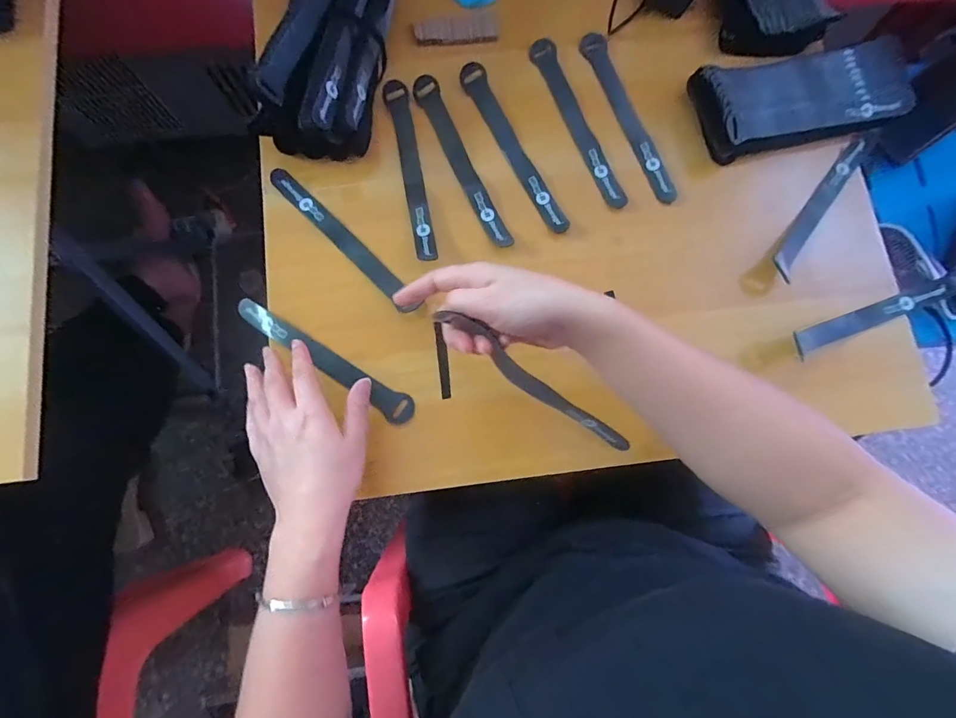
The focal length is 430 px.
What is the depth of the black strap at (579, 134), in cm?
42.8
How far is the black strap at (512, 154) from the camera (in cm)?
42.2
